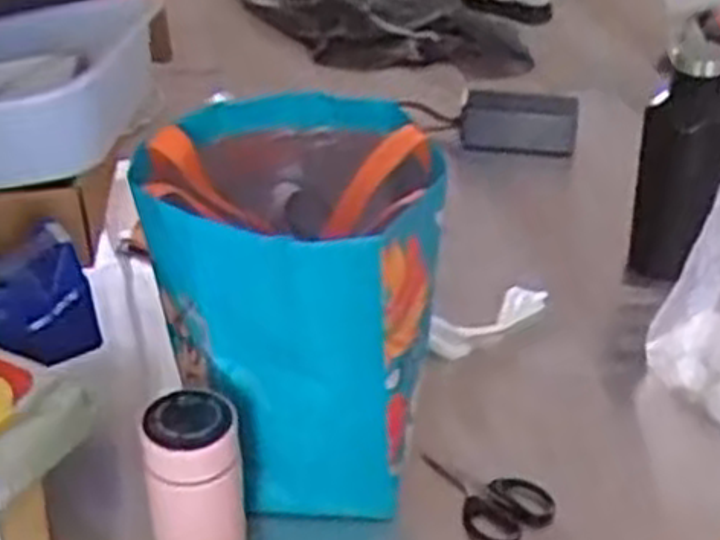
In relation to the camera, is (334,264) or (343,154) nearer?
(334,264)

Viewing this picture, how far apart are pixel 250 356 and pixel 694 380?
0.41 metres

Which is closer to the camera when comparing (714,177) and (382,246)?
(382,246)

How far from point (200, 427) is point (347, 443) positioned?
0.365 feet

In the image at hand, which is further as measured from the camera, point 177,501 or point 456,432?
point 456,432

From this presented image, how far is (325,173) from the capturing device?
34.91 inches

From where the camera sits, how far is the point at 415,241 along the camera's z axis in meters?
0.73

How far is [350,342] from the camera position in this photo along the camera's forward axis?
0.72 metres

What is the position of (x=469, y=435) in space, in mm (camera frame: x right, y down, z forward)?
(92, 140, 938)

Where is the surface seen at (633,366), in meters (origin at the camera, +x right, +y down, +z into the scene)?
(0.245, 0.087, 0.998)

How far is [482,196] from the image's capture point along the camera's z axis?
1300 millimetres

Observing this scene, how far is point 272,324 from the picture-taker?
72.2 cm

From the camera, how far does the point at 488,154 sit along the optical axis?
1.31m

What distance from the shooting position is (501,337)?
101.7cm

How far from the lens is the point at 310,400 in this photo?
751 millimetres

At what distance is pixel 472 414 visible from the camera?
961 millimetres

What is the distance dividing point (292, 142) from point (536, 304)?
0.966 feet

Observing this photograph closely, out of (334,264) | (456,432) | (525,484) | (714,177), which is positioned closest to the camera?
(334,264)

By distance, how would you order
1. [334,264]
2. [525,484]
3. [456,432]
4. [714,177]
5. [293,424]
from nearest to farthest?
[334,264]
[293,424]
[525,484]
[456,432]
[714,177]

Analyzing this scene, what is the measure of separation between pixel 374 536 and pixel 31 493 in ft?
0.81

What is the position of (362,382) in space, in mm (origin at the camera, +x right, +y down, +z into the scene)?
(2, 75, 745)

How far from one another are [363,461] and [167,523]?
5.65 inches

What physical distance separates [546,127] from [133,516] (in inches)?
27.92
